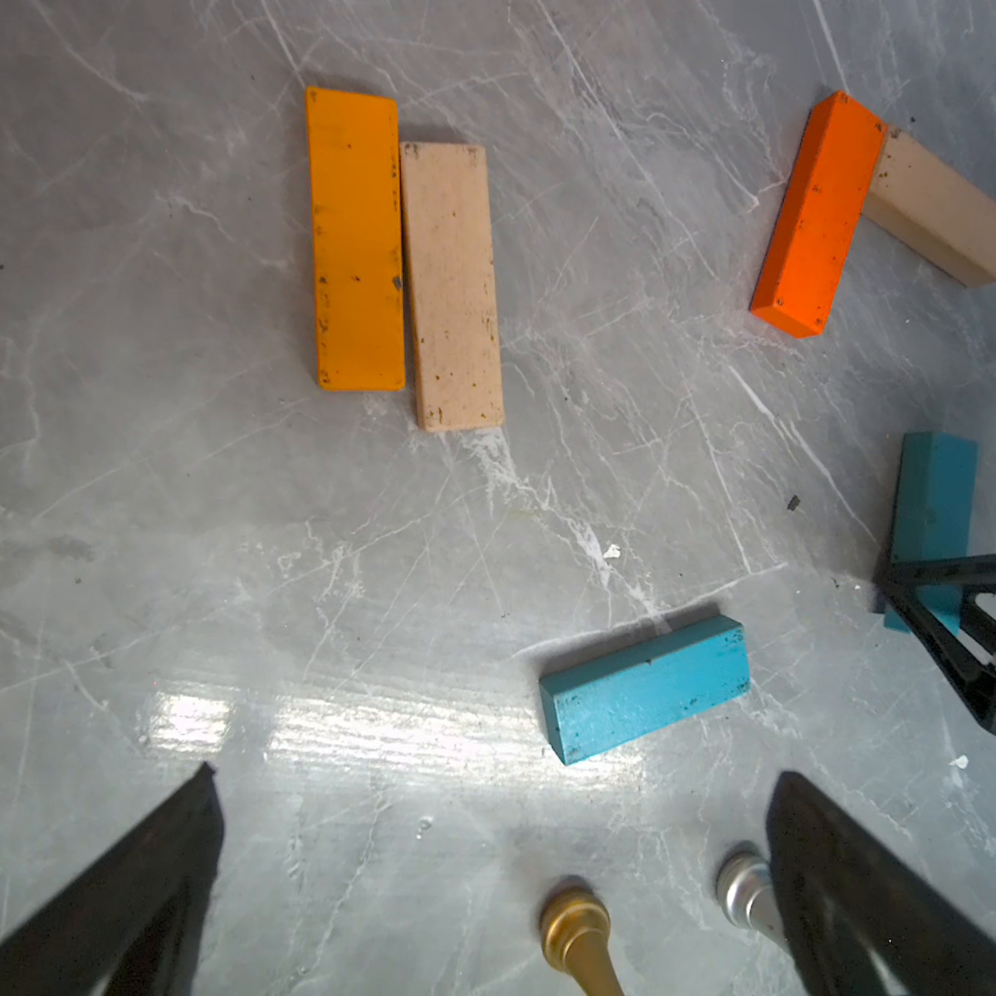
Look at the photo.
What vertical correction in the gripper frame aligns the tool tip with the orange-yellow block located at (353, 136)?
Move the gripper 10.2 cm up.

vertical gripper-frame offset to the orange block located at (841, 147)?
Looks like 10.2 cm up.

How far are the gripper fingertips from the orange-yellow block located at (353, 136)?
Roughly 18.2 cm.

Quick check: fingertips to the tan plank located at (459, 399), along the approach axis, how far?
12.4 cm or so.

